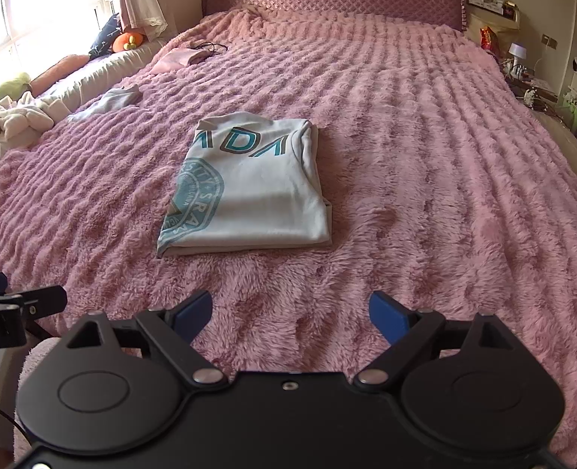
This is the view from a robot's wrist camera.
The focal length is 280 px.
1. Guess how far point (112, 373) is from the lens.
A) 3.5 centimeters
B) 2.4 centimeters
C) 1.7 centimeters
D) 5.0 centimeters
D
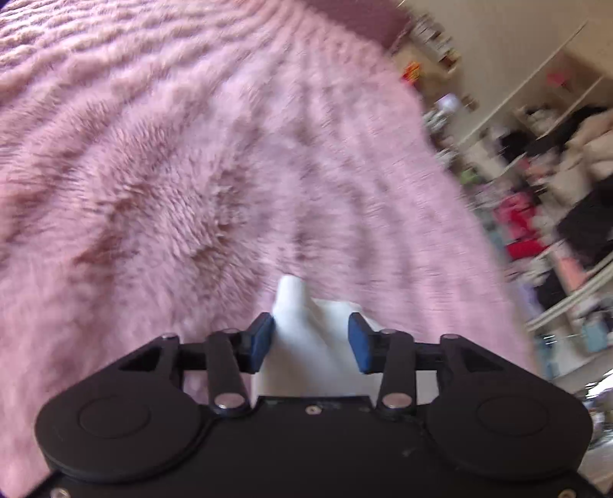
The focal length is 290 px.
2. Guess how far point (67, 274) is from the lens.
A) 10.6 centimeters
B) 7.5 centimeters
A
